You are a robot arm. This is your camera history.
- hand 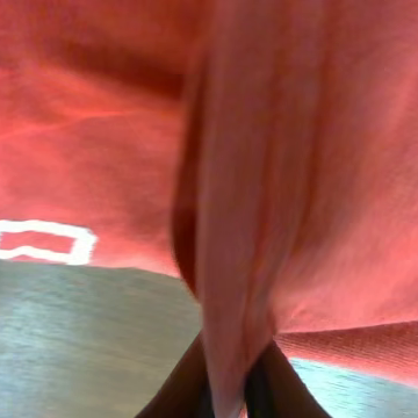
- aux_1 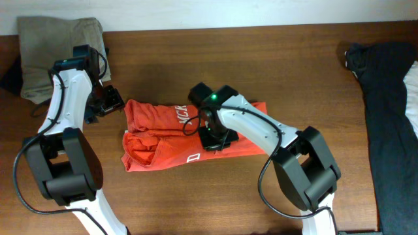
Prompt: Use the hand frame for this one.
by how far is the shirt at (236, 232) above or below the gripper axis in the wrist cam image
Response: Up 1.6 cm

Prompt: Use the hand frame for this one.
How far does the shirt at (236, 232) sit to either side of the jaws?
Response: Right 0.1 cm

